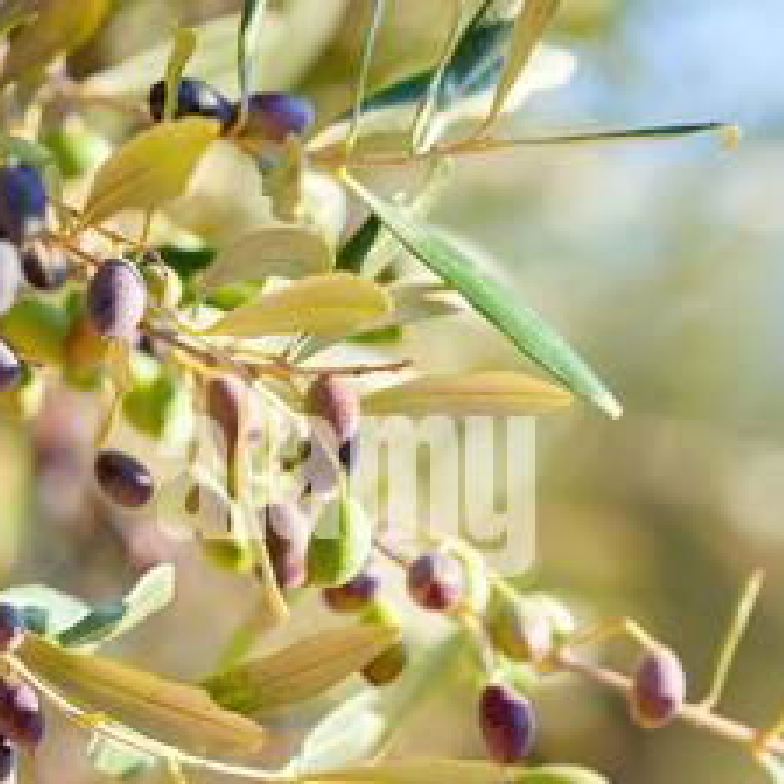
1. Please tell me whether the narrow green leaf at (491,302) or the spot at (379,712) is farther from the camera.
spot at (379,712)
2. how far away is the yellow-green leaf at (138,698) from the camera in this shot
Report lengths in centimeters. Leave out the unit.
55.4
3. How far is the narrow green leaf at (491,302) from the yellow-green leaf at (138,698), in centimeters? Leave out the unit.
9.2
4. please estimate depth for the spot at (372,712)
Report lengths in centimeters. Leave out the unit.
62.3
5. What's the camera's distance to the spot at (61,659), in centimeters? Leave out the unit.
55.2
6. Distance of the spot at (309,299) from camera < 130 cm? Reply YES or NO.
YES
